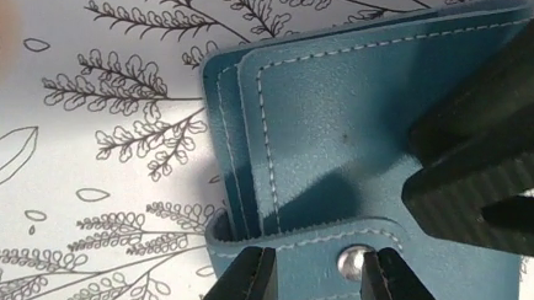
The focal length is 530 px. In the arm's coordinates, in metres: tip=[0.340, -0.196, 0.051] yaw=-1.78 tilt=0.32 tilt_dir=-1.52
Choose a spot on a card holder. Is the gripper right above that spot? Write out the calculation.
Card holder: at (319, 96)
Where the gripper would land: (286, 201)
Error right in the picture ≈ 0.008 m
Error up in the picture ≈ 0.024 m
Picture right, in the arm's axes = (cos(yaw), sin(yaw)) = (cos(-1.78), sin(-1.78)) = (-0.208, -0.978)
Picture up, in the arm's axes = (-sin(yaw), cos(yaw)) = (0.978, -0.208)
Move = error right × picture right + error up × picture up = 0.008 × (-0.208, -0.978) + 0.024 × (0.978, -0.208) = (0.022, -0.013) m
Goal = tip + move = (0.340, -0.196) + (0.022, -0.013) = (0.362, -0.209) m
Length of the move = √(0.022² + (-0.013)²) = 0.026 m
Lined up (within 0.02 m)? 0.026 ≥ 0.02, so no
